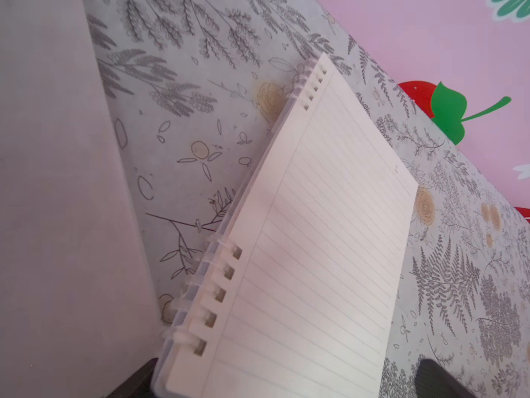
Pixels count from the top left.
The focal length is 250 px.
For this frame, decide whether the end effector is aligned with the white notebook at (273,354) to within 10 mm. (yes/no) No.
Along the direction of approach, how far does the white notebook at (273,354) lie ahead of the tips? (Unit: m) 0.02
